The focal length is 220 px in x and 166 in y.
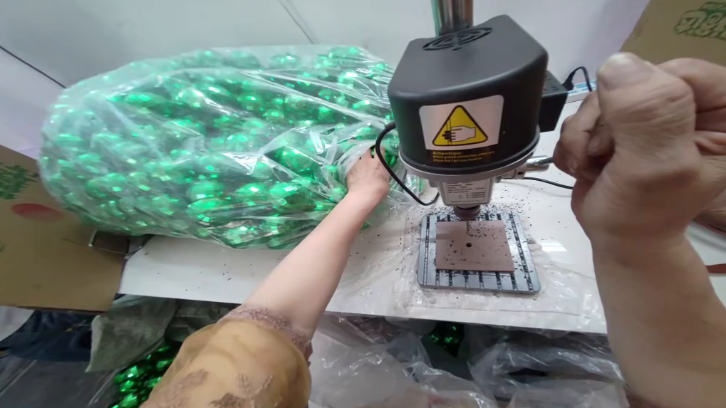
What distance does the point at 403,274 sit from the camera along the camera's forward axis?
38.0cm

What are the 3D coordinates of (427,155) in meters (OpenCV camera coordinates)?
(0.040, -0.040, 0.134)

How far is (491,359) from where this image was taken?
31.0 cm

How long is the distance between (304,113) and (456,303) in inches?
20.69

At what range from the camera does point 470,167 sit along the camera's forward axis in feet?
0.415

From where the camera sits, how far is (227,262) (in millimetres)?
585

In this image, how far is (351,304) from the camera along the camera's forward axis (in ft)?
1.240

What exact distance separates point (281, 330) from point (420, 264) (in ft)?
0.743

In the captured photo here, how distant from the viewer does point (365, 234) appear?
0.473 meters

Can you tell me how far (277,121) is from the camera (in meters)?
0.424

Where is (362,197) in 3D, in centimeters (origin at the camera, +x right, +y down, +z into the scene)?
(0.0, -1.2, 33.4)

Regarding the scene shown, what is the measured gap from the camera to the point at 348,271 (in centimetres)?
42.5

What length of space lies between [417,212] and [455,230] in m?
0.103

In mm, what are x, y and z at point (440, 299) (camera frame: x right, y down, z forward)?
(119, 195, 328)

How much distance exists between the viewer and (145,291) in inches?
23.58
